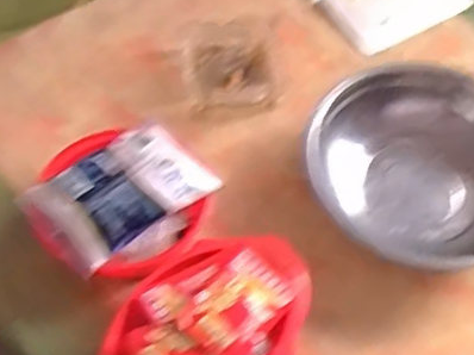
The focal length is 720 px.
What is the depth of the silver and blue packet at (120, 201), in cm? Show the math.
Opposite edges: (174, 138), (62, 262)
Real size ≈ 16.5 cm
Size in the image = √((174 - 62)² + (262 - 138)²) = 167 px
Depth = focal length · real size / size in the image = 720 · 16.5 / 167 = 71.1 cm
